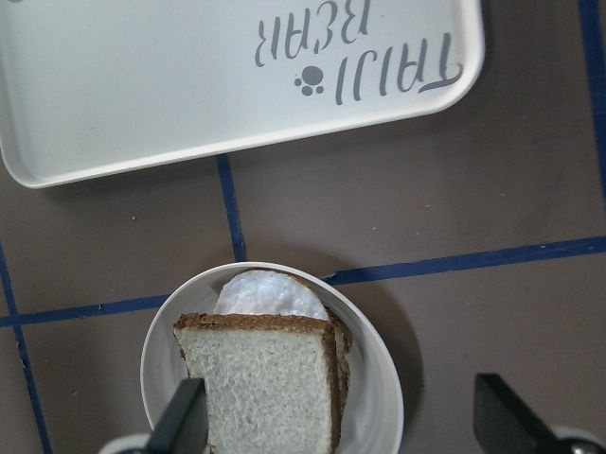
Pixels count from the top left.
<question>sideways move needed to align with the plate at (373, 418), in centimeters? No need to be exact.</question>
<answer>right: 4 cm</answer>
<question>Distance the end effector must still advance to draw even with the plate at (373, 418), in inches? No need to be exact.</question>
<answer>approximately 6 in</answer>
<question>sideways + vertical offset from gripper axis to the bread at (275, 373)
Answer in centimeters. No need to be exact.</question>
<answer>left: 3 cm, then down: 5 cm</answer>
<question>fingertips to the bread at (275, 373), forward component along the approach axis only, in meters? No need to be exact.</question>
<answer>approximately 0.12 m</answer>
